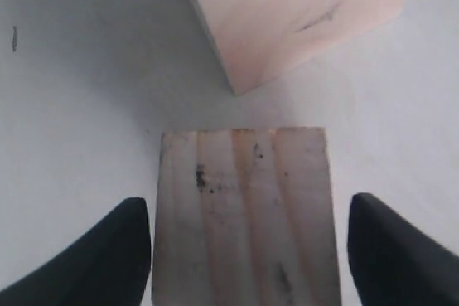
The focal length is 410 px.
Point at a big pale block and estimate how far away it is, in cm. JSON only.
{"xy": [246, 248], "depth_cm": 10.9}
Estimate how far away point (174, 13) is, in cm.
19.5
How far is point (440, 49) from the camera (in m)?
0.173
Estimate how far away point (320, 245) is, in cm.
10.7
